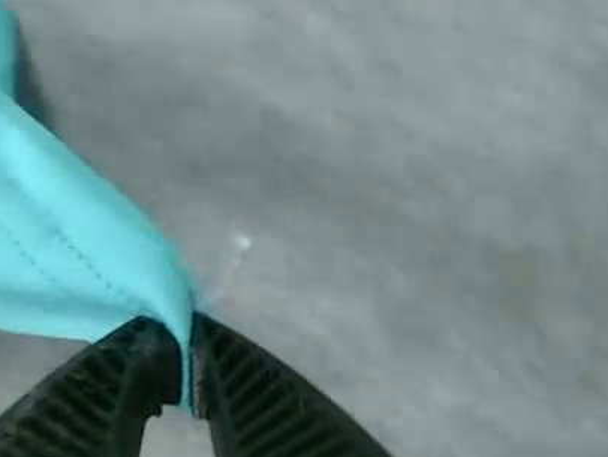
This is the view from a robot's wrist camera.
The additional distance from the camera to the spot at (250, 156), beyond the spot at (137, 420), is 4 inches.
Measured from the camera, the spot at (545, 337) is 9 inches away.
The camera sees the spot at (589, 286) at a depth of 9 inches.
